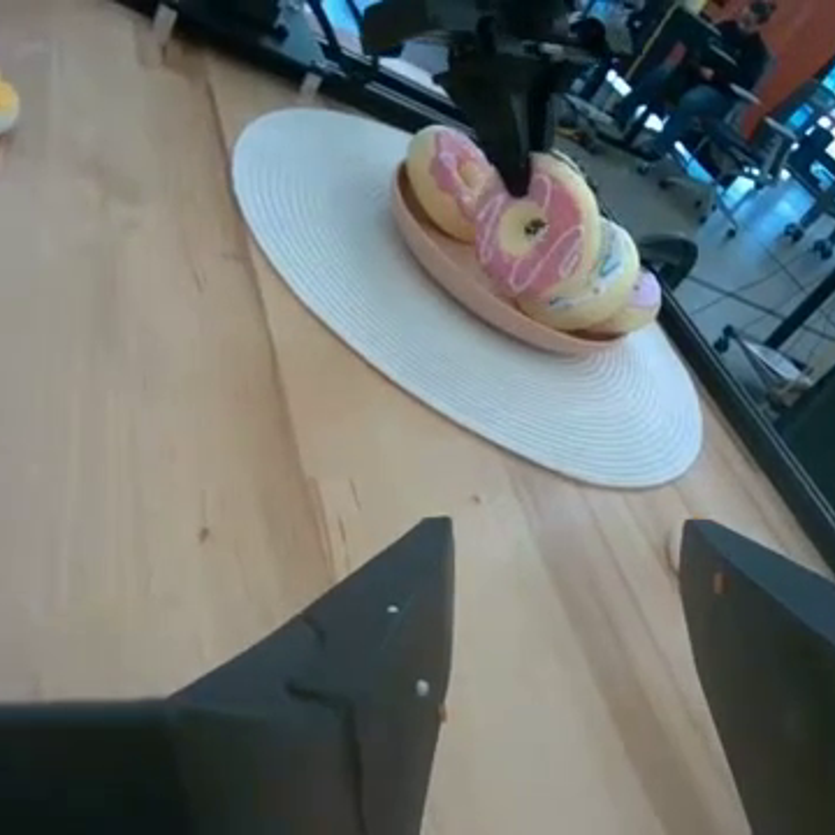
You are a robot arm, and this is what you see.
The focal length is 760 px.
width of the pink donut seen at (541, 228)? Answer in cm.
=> roughly 7.6cm
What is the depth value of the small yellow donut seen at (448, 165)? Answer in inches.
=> That's 19.3in.
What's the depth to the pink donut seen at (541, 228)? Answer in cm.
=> About 46.4cm from the camera.
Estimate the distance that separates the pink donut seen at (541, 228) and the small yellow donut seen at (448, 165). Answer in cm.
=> roughly 8.1cm
